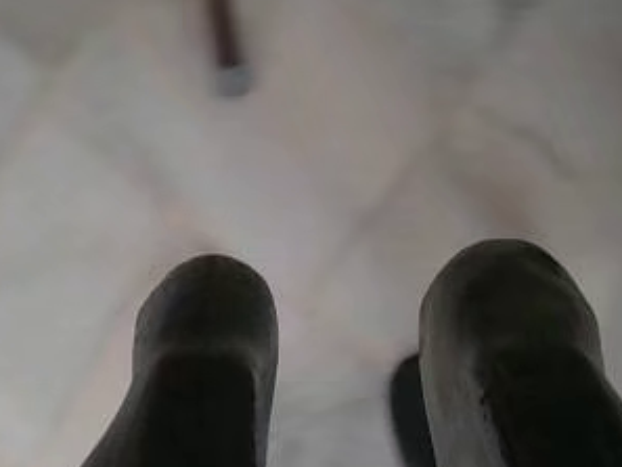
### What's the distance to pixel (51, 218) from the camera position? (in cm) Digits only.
64.2

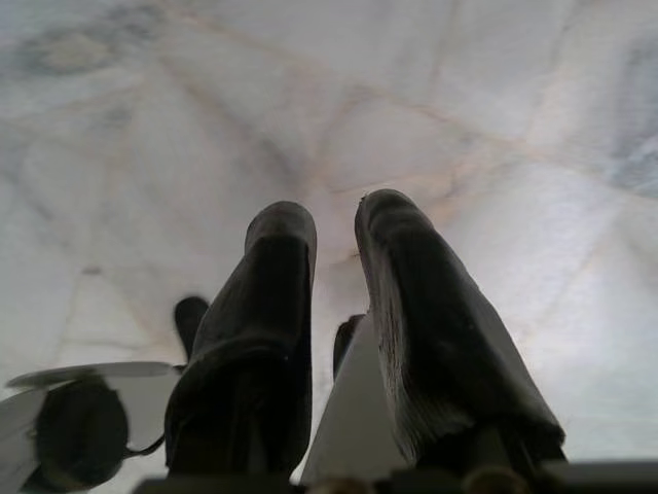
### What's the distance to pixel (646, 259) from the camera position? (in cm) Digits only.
57.3

